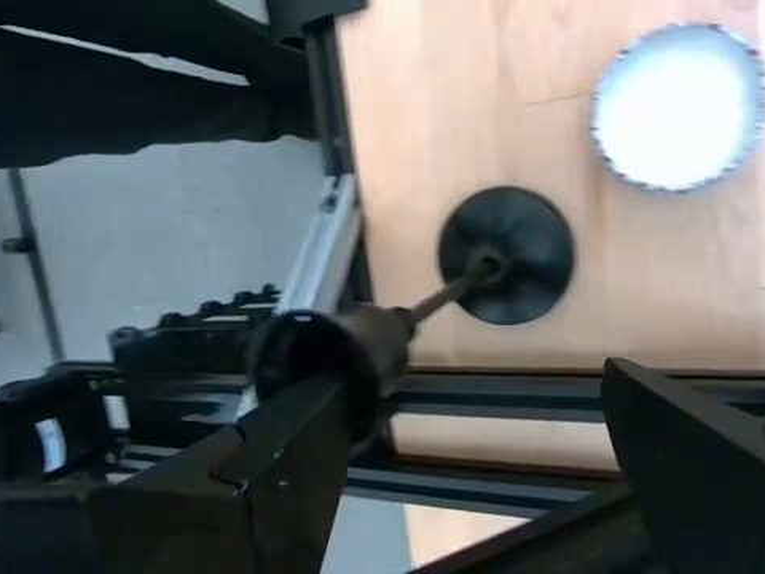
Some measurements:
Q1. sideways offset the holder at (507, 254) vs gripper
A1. Right 2.7 cm.

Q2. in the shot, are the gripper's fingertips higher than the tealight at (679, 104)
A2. No.

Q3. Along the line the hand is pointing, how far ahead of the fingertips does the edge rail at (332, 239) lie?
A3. 16.5 cm.

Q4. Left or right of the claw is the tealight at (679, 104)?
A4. Right.

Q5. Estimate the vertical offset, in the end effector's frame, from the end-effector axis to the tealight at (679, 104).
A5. Up 5.3 cm.

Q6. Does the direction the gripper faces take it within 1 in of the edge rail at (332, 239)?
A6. No.

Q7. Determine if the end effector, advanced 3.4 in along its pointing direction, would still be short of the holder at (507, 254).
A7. Yes.

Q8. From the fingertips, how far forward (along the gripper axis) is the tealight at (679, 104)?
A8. 10.1 cm.

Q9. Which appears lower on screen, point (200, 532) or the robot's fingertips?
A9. Point (200, 532).

